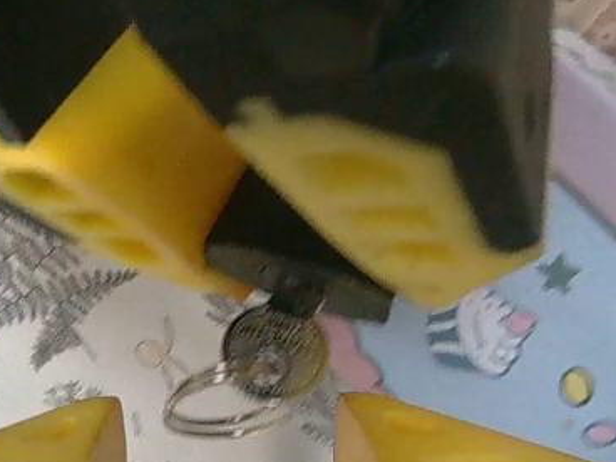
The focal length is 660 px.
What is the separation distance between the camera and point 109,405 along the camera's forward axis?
8.7cm

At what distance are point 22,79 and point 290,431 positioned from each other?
5.80 inches

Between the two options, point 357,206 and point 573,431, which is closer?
point 357,206

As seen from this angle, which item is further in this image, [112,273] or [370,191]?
[112,273]

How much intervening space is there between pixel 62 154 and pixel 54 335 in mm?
114

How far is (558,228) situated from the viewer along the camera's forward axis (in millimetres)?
125

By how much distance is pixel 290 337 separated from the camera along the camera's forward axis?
0.101m

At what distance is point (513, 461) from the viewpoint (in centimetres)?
7.6

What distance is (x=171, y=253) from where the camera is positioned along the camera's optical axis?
0.102 meters

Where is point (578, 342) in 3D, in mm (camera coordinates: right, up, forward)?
(50, -20, 131)

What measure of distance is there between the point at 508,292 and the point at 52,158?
0.092 meters

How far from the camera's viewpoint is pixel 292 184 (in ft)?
0.229

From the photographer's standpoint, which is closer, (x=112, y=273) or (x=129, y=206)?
(x=129, y=206)

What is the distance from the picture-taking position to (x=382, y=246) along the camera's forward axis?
8.3cm

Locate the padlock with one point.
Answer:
(268, 238)

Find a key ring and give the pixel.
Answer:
(226, 410)

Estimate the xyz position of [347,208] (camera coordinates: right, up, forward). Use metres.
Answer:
(0.004, 0.003, 0.074)

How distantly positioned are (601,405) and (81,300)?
13.3 centimetres

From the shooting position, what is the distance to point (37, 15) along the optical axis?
2.83 inches
